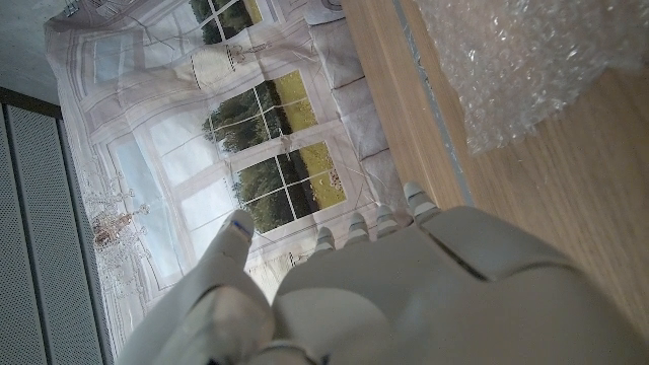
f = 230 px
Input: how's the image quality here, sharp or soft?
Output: It's a bit soft and hazy, though the main items are still recognisable.
Input: Estimate, in the real 3D scene, the distance from the spot at (483, 25) to the bubble wrap at (527, 61).
Output: 48 mm
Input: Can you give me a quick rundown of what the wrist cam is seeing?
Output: A pale robot hand reaches in from the bottom of the frame over a large printed fabric sheet showing a room with windows and a chandelier. A wood-look surface with clear plastic packaging on it is on the right, and grey perforated panels are on the left.
Input: Can you measure the spot at (480, 205) to the spot at (296, 247)?
Output: 351 mm
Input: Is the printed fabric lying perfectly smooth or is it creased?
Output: creased and wrinkled
Input: The spot at (102, 143) vs the bubble wrap at (527, 61): is the first one farther from the camera?
Output: yes
